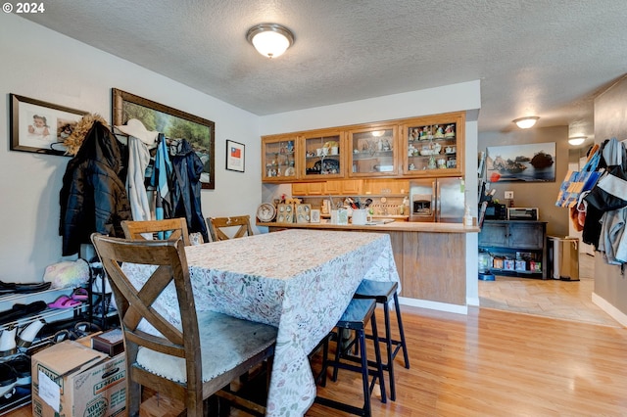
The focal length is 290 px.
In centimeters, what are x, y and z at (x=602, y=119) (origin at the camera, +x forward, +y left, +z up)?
(326, -321, 99)

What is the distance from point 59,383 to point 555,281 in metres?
5.76

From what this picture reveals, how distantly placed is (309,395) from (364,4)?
213 centimetres

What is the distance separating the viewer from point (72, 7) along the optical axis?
187 centimetres

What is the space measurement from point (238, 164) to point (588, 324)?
13.5 feet

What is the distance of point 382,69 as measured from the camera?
2.75 metres

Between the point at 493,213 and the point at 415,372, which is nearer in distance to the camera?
the point at 415,372

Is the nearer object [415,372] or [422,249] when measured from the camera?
[415,372]

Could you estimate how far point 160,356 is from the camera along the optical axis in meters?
1.07

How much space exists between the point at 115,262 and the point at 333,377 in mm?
1505

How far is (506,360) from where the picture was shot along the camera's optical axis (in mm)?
2139

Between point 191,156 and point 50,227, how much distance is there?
1.20 metres

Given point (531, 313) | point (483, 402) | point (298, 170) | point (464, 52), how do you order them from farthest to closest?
point (298, 170)
point (531, 313)
point (464, 52)
point (483, 402)

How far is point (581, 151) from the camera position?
236 inches

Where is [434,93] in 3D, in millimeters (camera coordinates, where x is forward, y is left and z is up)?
(3197, -1321, 1257)

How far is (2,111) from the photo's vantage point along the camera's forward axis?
1877 mm

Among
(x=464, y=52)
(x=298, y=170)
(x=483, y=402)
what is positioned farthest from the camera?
(x=298, y=170)

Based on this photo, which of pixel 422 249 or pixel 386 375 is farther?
pixel 422 249

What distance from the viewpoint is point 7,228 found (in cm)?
191

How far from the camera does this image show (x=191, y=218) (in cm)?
278

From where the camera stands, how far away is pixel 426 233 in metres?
3.17

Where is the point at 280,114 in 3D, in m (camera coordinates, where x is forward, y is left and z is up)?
(4.14, 0.46, 1.34)

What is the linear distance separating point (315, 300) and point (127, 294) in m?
0.65
